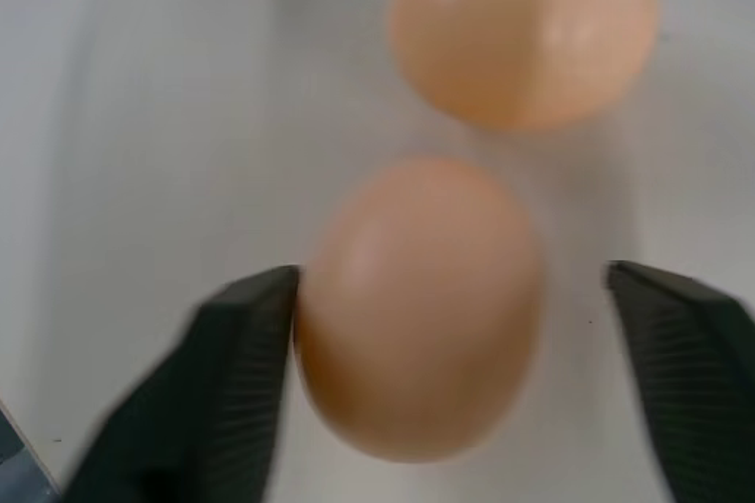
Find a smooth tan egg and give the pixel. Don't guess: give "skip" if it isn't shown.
column 418, row 301
